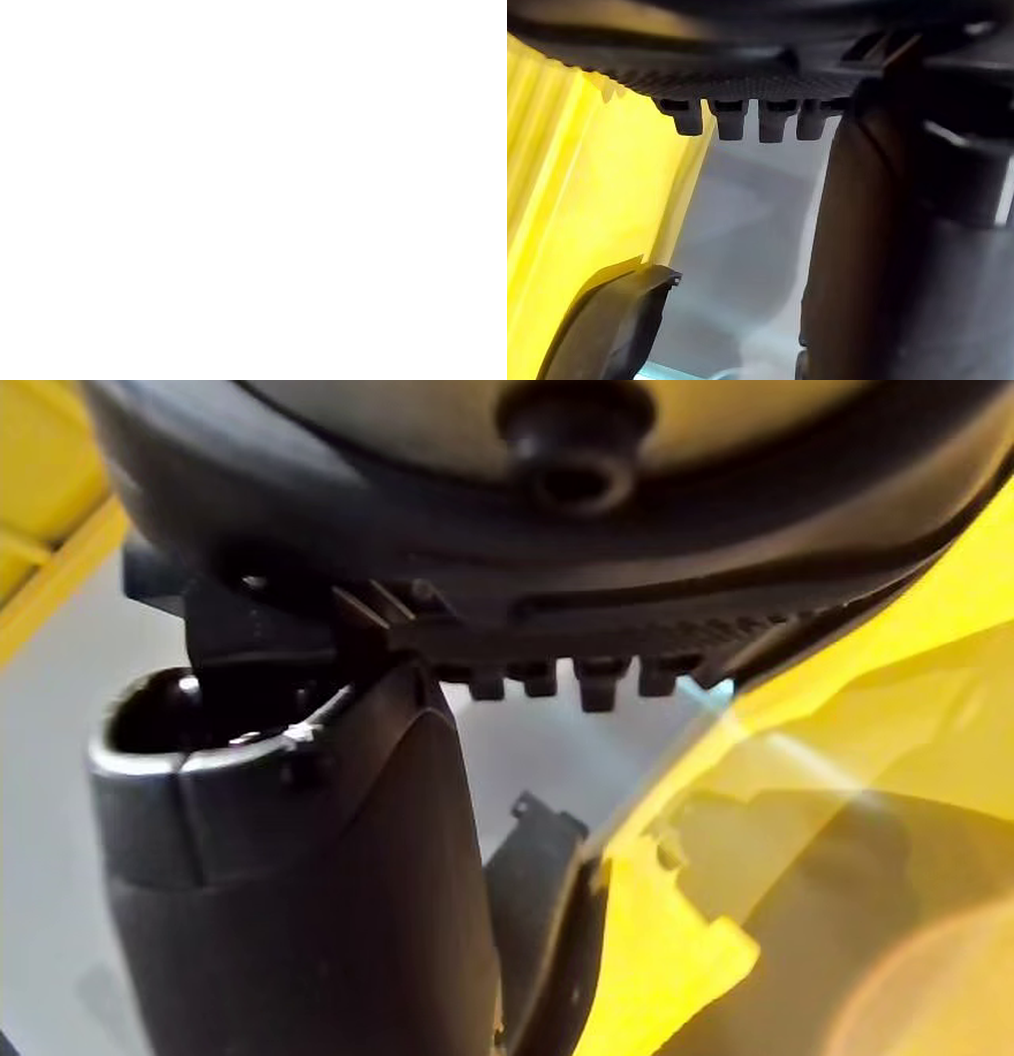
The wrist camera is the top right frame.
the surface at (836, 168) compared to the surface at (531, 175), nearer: the surface at (836, 168)
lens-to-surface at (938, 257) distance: 0.047 m
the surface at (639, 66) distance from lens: 0.060 m
